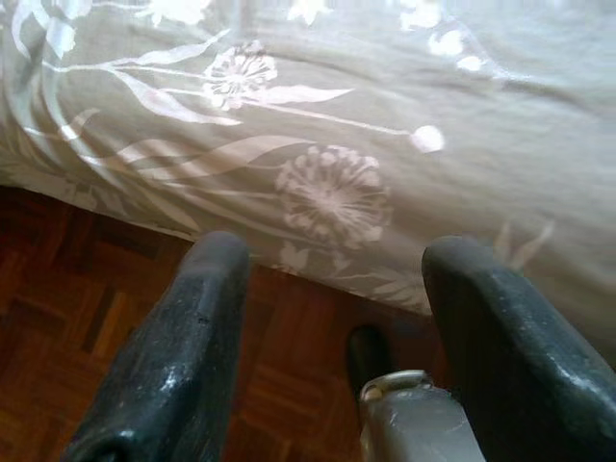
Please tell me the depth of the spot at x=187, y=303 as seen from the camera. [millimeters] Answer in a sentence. Along the camera's viewing axis, the spot at x=187, y=303 is 65 millimeters out.
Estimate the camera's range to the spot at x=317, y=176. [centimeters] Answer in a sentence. In this image, the depth of the spot at x=317, y=176 is roughly 27.3 centimeters.
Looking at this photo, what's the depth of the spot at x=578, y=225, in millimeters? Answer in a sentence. The spot at x=578, y=225 has a depth from the camera of 240 millimeters.
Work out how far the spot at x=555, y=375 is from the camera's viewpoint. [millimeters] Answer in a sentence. The camera is separated from the spot at x=555, y=375 by 56 millimeters.
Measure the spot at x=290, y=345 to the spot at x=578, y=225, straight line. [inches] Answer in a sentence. The distance separating the spot at x=290, y=345 and the spot at x=578, y=225 is roughly 21.2 inches.
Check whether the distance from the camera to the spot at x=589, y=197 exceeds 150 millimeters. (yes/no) yes
